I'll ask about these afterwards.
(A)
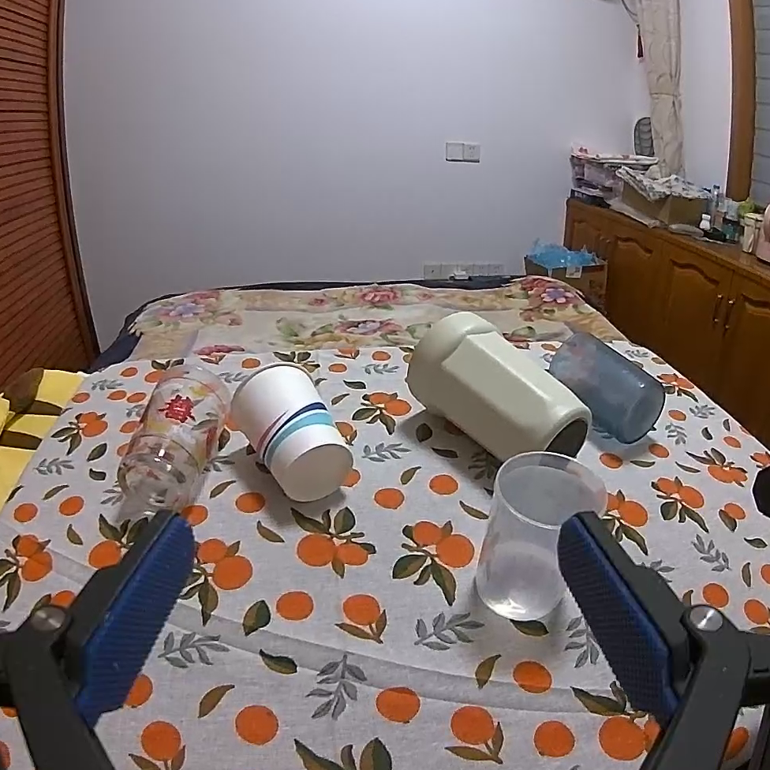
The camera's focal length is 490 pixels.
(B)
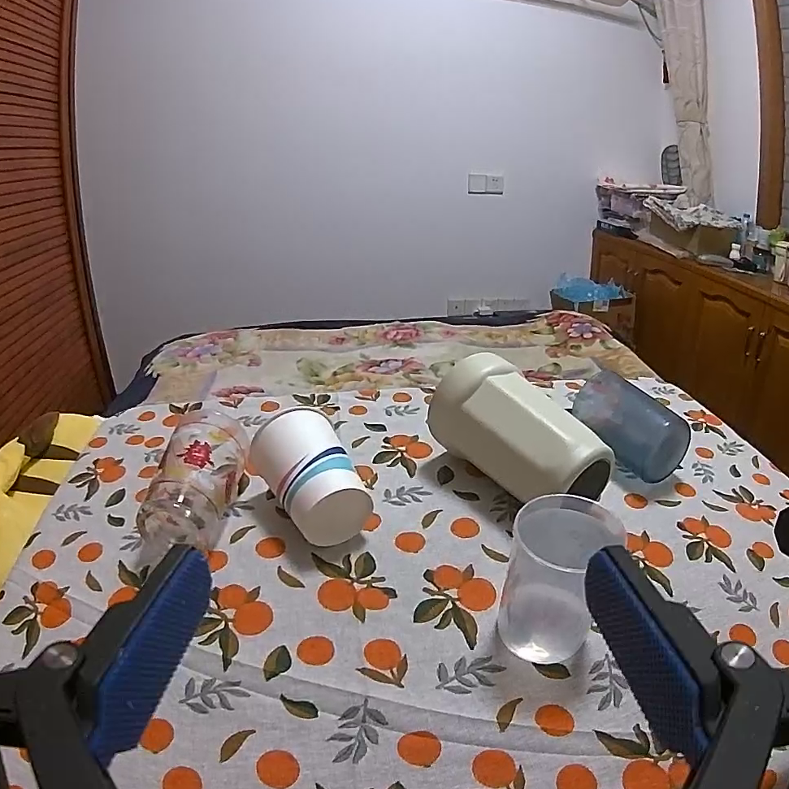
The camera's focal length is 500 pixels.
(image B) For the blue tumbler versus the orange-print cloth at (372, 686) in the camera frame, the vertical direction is up.
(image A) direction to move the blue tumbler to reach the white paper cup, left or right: left
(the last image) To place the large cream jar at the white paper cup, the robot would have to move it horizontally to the left in the image.
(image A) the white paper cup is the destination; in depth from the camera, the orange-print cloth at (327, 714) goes farther
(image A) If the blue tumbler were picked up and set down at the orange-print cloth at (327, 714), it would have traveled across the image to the left.
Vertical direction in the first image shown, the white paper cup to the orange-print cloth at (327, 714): down.
